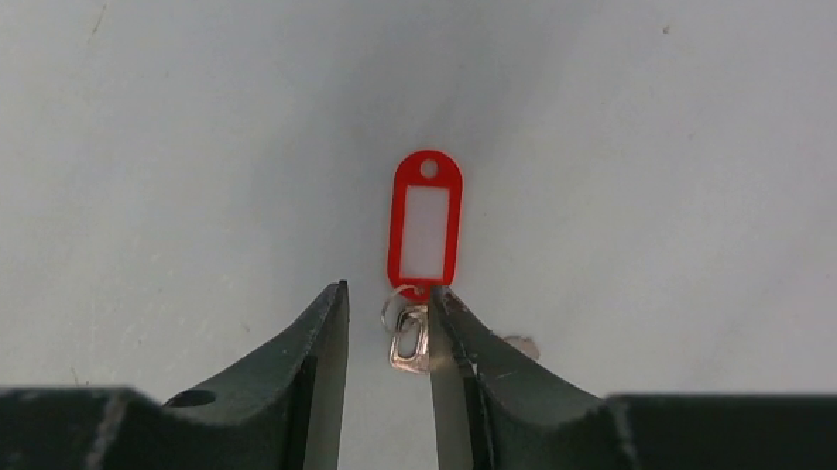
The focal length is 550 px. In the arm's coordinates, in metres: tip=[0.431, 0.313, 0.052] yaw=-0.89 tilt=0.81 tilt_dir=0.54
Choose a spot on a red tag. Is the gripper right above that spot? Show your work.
Red tag: pixel (424, 229)
Going straight down, the gripper lands at: (371, 271)
Offset right in the picture ≈ 0.018 m
Offset up in the picture ≈ 0.014 m
Picture right, in the arm's axes = (cos(yaw), sin(yaw)) = (cos(-0.89), sin(-0.89)) = (0.629, -0.777)
Picture up, in the arm's axes = (-sin(yaw), cos(yaw)) = (0.777, 0.629)
Move = offset right × picture right + offset up × picture up = 0.018 × (0.629, -0.777) + 0.014 × (0.777, 0.629) = (0.022, -0.005) m
New position = tip + move = (0.431, 0.313) + (0.022, -0.005) = (0.453, 0.308) m
Length of the move = √(0.022² + (-0.005)²) = 0.023 m
Lined up (within 0.02 m)? 0.023 ≥ 0.02, so no
